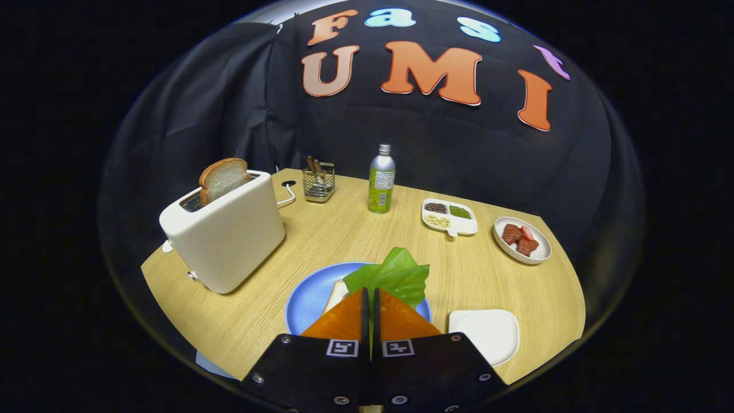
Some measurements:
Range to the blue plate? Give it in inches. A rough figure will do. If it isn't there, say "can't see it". 9 inches
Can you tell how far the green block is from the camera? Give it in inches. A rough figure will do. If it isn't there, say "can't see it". can't see it
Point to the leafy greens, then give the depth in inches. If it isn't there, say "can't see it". column 391, row 276, 6 inches
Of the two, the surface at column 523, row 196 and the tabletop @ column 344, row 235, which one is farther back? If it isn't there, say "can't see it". the surface at column 523, row 196
